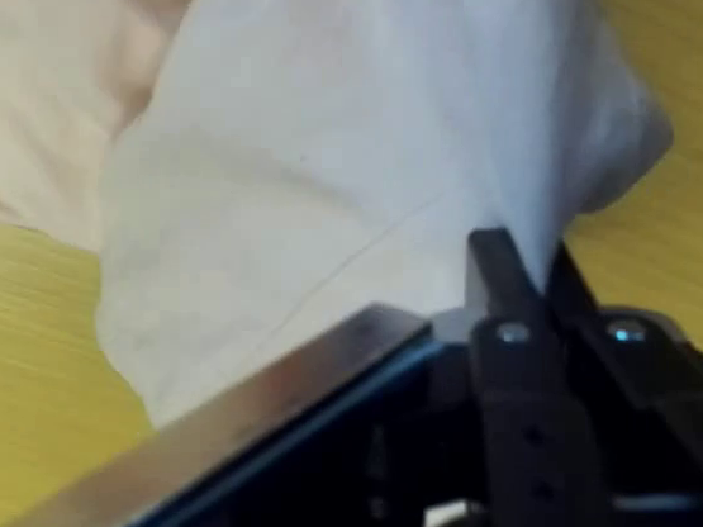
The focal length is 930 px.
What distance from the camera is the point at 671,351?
12.5cm

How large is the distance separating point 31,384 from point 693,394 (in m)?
0.25

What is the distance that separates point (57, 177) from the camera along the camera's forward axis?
0.896ft

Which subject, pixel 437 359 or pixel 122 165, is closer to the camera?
pixel 437 359

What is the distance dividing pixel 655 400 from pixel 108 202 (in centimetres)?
20.0

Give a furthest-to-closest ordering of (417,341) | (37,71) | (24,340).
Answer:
(24,340), (37,71), (417,341)

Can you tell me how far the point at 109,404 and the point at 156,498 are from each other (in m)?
0.23

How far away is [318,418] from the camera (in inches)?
4.29

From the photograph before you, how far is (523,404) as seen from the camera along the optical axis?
10.4cm

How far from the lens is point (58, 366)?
0.31 m

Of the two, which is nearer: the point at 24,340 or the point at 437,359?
the point at 437,359

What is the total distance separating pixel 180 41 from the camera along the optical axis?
25.3 cm

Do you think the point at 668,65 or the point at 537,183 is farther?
the point at 668,65

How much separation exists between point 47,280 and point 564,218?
19.5 centimetres

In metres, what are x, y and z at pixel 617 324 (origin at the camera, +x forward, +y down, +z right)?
(0.131, 0.008, 0.037)

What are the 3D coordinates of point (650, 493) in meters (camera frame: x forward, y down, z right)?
(0.107, 0.026, 0.034)

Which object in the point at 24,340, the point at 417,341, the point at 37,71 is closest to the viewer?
the point at 417,341

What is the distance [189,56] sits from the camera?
0.815 ft

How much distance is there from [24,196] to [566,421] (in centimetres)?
21.4

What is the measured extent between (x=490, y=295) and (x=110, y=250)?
0.16m

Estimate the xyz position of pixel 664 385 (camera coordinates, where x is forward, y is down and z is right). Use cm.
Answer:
(11.4, 1.5, 3.8)

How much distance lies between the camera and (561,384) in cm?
11.2

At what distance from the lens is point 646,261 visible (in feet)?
1.01
